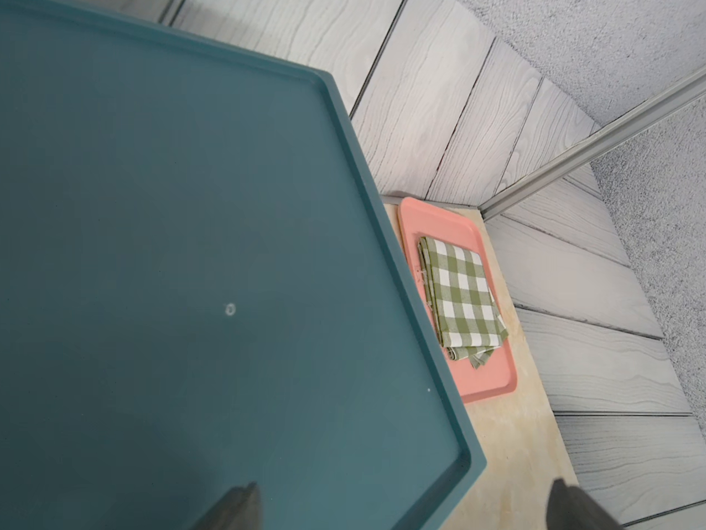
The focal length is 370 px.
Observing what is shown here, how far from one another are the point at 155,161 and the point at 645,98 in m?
0.726

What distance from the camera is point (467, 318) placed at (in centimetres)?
56.0

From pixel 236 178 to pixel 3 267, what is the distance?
0.255 feet

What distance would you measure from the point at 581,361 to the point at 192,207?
29.57 inches

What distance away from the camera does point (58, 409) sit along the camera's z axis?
104 mm

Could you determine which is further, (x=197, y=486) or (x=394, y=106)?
(x=394, y=106)

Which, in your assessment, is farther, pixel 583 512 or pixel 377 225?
pixel 377 225

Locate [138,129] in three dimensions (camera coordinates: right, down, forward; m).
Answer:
(-0.078, -0.046, 0.150)

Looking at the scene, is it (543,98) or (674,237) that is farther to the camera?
(674,237)

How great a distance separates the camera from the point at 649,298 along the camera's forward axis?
603 millimetres

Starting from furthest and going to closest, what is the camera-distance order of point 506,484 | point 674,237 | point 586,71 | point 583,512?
point 674,237 > point 506,484 > point 586,71 > point 583,512

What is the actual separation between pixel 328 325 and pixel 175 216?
0.068 meters

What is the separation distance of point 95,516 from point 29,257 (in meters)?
0.068

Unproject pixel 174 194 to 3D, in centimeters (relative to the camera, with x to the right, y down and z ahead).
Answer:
(-6.4, -2.4, 14.7)

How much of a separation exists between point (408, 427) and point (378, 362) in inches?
1.14

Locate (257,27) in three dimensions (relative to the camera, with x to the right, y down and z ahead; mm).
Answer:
(-69, -165, 296)

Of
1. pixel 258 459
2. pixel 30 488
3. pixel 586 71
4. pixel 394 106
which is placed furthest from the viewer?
pixel 586 71

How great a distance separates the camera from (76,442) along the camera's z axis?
103mm

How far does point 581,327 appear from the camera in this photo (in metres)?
0.666

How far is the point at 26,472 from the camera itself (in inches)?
3.78

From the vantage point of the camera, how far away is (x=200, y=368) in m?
0.125

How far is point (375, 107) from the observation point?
418 mm

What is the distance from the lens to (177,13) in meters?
0.269
